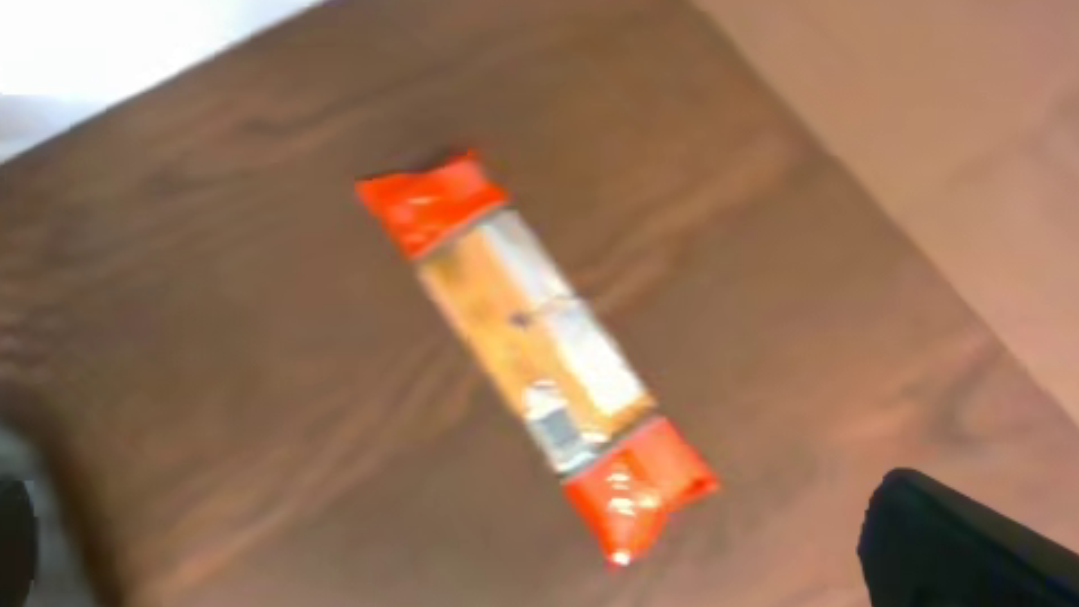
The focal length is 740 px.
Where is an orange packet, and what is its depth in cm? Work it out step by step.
Position in the image: (533, 355)
Opposite edges: (422, 170), (665, 523)
Size in the image = sqrt((665 - 422)^2 + (523 - 170)^2) = 429 px
Actual size ≈ 30.1 cm
Distance = focal length * actual size / size in the image = 740 * 30.1 / 429 = 51.9 cm
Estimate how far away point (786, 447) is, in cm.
52.0
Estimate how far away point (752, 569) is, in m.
0.492
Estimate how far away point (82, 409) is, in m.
0.512
